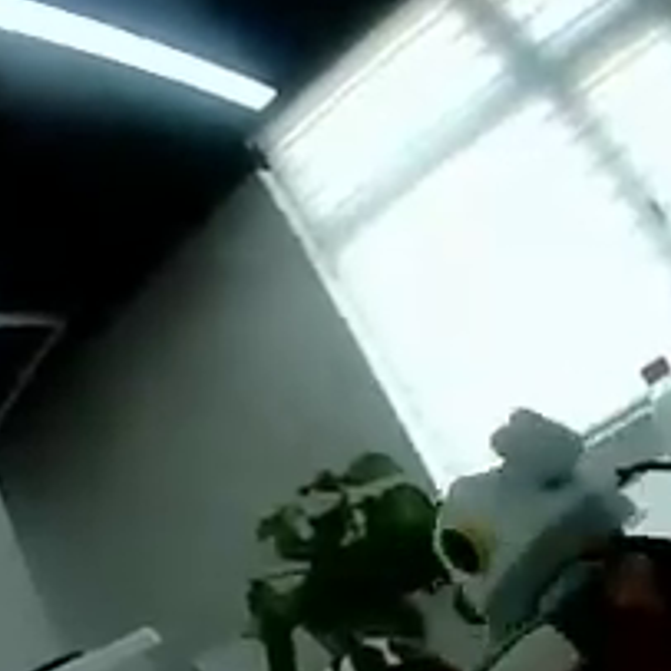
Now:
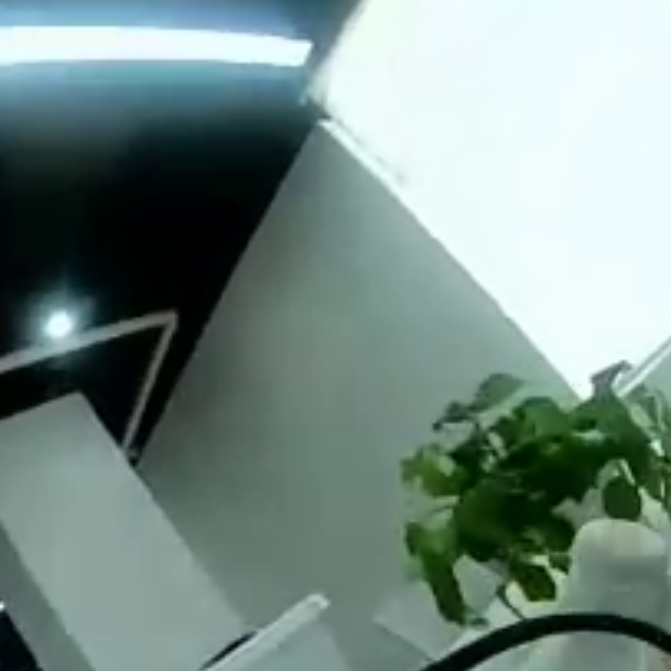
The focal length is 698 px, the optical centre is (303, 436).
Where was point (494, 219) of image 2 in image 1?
[401, 306]
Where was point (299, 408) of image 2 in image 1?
[164, 443]
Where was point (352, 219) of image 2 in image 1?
[265, 275]
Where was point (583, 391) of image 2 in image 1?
[453, 490]
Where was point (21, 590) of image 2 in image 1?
out of view
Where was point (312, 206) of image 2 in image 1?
[228, 252]
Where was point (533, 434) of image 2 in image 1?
[397, 519]
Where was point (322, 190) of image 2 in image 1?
[242, 238]
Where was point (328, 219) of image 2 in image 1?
[242, 269]
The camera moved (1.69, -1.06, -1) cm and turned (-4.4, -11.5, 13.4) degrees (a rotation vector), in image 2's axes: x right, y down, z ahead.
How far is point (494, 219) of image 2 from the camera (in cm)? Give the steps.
In image 1: (401, 306)
Lens distortion: too large to triangulate
Estimated depth ≈ 255.8 cm
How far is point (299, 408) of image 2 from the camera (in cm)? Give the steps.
In image 1: (164, 443)
Lens distortion: small
With the camera's turn undone = (164, 443) rotated by (4.4, 11.5, -13.4) degrees = (304, 405)
Disparity in x = 304 - 299 = 5 px, too small to triangulate
Estimated depth ≈ 361.5 cm
